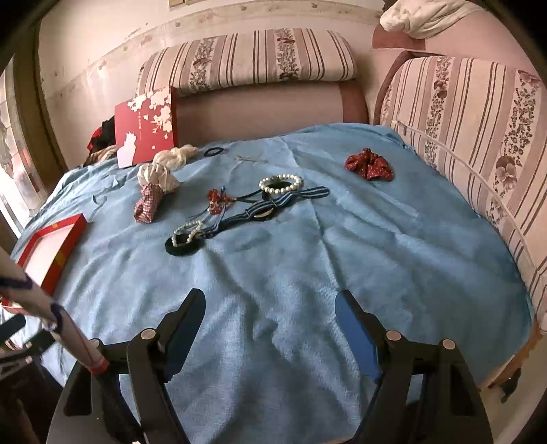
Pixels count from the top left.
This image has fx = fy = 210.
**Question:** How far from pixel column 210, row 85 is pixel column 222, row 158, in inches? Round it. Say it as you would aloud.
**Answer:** eleven inches

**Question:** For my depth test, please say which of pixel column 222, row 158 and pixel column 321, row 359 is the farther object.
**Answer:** pixel column 222, row 158

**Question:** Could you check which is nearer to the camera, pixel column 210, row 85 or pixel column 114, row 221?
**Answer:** pixel column 114, row 221

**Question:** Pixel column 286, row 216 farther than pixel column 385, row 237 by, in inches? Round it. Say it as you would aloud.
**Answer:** two inches

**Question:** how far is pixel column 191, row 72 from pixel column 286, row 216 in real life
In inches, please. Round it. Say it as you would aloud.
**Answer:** twenty-three inches

